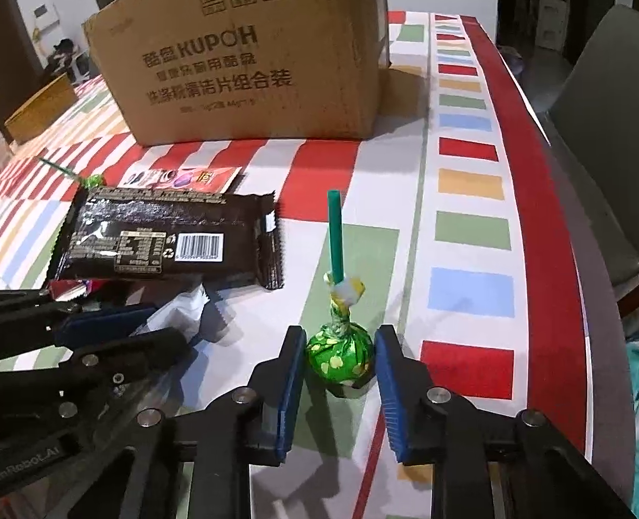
The range from the camera to the spot at (436, 263) is 15 cm.
The distance from the spot at (323, 298) to the spot at (155, 305) is 9 cm.
Relative to the camera, the spot at (323, 298) sits at a depth of 15 cm.
